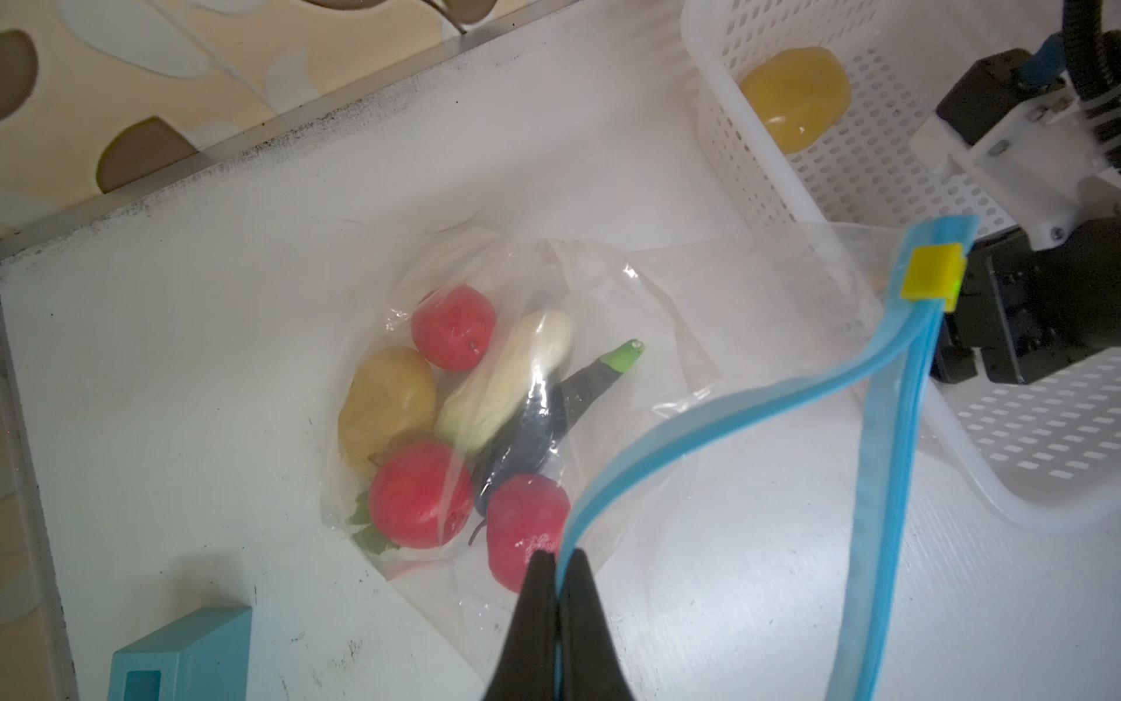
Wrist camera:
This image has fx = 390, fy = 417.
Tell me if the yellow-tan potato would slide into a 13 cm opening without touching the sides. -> Yes.
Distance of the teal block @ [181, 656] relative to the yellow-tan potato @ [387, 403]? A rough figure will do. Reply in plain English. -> That's roughly 19 cm.
